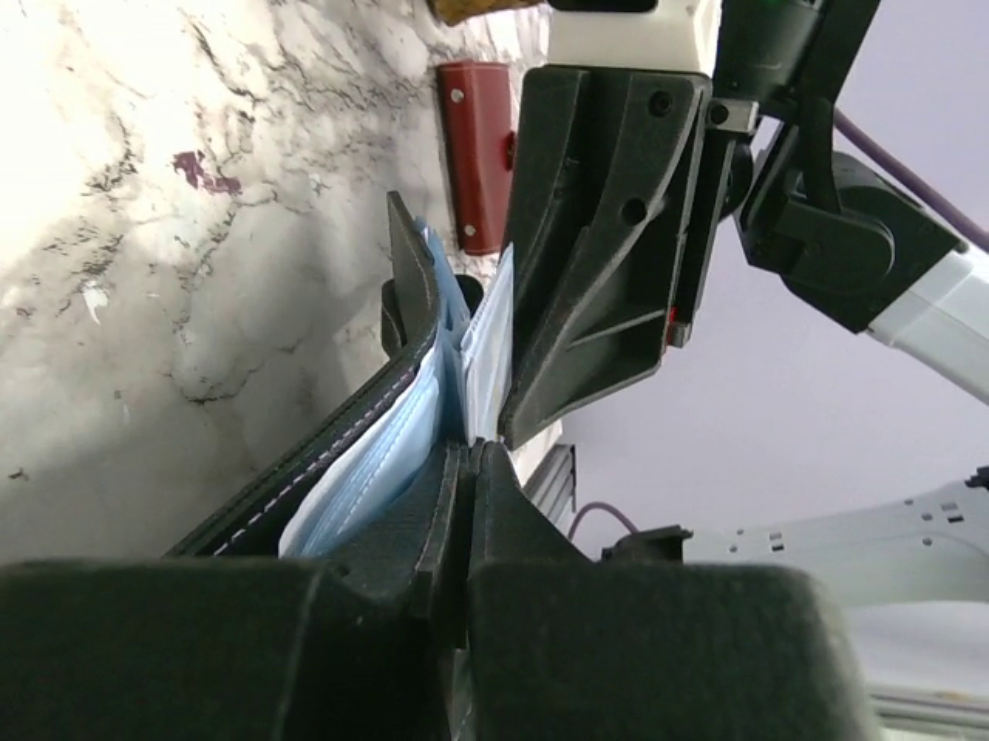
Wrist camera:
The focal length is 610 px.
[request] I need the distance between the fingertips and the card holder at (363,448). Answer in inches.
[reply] From the end effector fingertips to the card holder at (363,448) it is 2.1 inches.
